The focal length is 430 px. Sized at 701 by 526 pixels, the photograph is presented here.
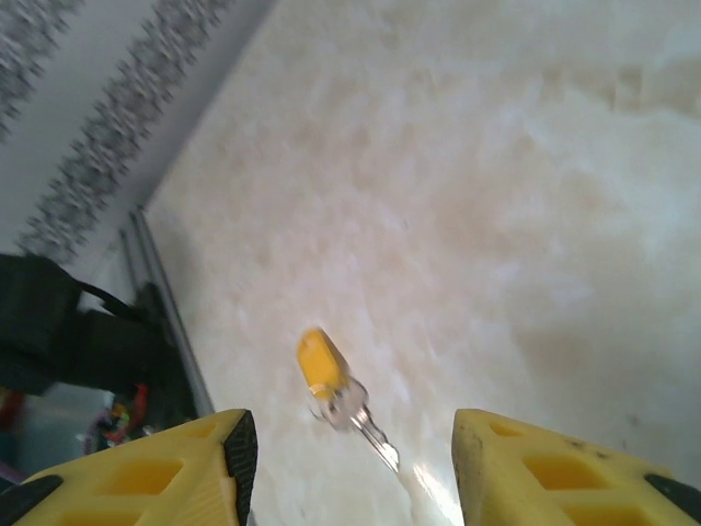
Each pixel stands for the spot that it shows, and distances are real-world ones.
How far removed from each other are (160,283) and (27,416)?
35.4cm

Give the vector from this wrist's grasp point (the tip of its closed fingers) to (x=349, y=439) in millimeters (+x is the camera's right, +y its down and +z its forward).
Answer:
(-1, 48, 114)

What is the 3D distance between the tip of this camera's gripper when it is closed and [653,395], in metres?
0.103

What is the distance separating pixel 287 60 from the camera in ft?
1.464

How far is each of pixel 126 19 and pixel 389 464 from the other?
59.2cm

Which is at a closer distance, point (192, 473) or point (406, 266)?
point (192, 473)

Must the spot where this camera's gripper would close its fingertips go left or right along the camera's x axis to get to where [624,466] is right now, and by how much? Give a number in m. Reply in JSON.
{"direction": "right", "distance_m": 0.041}

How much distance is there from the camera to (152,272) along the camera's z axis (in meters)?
0.475

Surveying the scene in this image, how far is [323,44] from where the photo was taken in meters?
0.401

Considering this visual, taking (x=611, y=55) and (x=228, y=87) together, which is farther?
(x=228, y=87)

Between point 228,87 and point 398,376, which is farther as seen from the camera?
point 228,87

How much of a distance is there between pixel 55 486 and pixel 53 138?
2.006 feet

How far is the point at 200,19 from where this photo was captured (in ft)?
1.841

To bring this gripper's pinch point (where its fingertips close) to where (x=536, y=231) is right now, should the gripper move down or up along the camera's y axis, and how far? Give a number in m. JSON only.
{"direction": "up", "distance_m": 0.051}

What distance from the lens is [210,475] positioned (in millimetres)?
69

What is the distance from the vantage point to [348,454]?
204mm

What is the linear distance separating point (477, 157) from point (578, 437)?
0.453ft

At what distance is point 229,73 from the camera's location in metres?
0.602

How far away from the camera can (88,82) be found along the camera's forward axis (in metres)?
0.531

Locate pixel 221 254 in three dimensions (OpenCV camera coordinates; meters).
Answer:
(-0.112, -0.011, 0.376)

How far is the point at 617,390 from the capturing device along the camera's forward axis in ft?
0.463

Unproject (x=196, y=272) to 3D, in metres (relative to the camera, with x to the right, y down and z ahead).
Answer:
(-0.143, 0.004, 0.399)

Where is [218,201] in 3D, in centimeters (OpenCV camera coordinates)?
(-13.1, -6.6, 42.6)

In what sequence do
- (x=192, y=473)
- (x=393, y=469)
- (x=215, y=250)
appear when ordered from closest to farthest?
(x=192, y=473) → (x=393, y=469) → (x=215, y=250)

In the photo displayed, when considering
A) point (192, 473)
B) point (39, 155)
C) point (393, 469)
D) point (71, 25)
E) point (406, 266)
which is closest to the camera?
point (192, 473)

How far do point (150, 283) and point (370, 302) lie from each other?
1.019 feet

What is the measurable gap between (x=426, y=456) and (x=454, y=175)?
0.451ft
